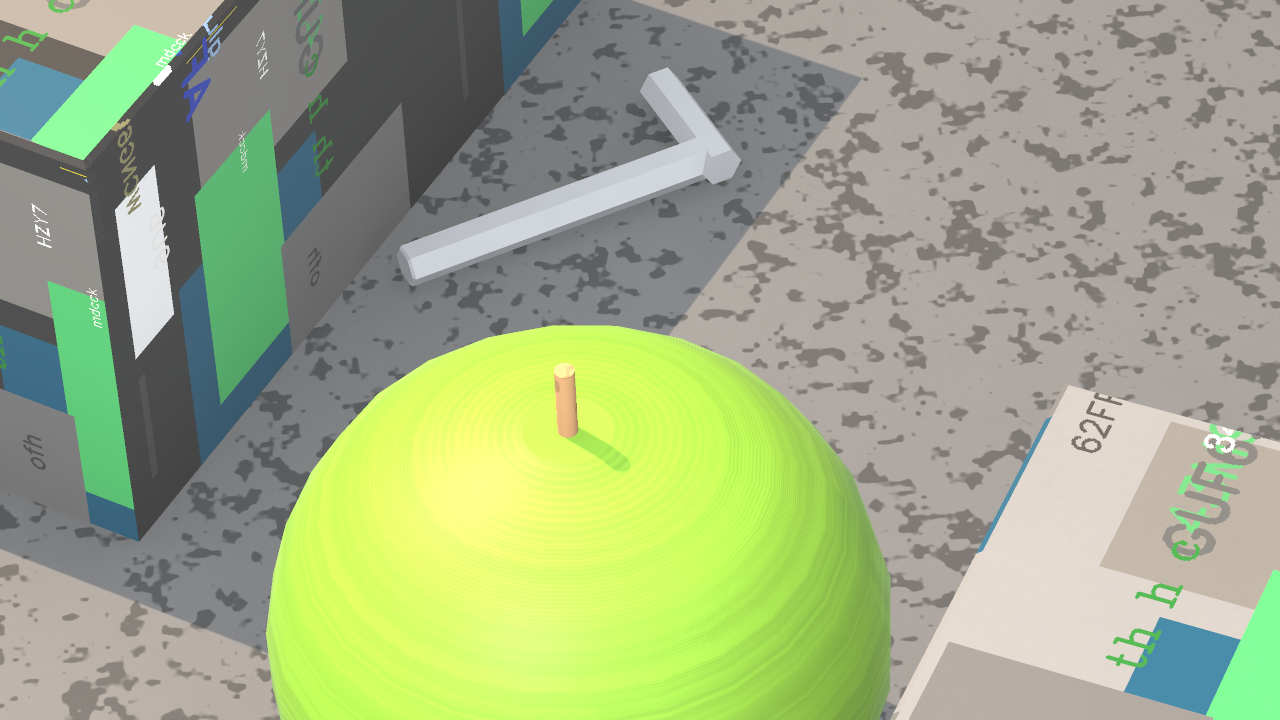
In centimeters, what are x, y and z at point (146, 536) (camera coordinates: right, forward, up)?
(-6.7, 75.5, -2.4)

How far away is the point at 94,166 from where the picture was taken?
707 millimetres

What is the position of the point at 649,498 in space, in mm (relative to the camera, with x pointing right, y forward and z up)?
(1, 660, -16)

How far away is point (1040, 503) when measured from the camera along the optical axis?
2.031 ft

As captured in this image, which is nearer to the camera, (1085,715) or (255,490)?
(1085,715)

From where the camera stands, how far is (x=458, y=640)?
25.83 inches

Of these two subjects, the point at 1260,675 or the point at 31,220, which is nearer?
the point at 1260,675

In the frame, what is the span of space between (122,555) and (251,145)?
59mm

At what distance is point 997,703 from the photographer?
1.962 ft

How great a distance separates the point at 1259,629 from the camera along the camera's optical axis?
604 millimetres

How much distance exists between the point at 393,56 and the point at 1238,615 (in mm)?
210

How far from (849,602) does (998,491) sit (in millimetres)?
88

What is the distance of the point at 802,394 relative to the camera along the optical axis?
0.77 m

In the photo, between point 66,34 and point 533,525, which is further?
point 66,34

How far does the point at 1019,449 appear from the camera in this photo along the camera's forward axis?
76.1 cm

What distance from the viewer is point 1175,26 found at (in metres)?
0.82
